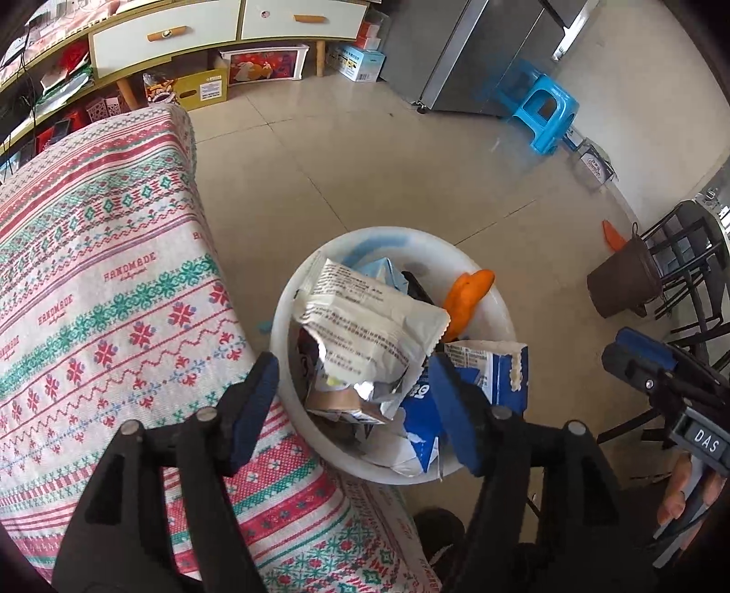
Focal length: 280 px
Prompt: Please determine how far apart the spot at pixel (x=505, y=136) and the spot at pixel (x=159, y=351) are. Measure in cm. Just the number.
Response: 164.8

Prompt: Locate the white snack wrapper and estimate the distance from the camera (cm). Write skip for anything that's not in the picture.
Response: (x=369, y=324), 15.5 centimeters

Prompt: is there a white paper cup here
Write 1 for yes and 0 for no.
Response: 0

Prompt: Estimate the camera's range to the spot at pixel (x=507, y=479). Measure in cm. Just the number.
Response: 4.6

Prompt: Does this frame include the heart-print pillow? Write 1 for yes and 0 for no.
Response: 0

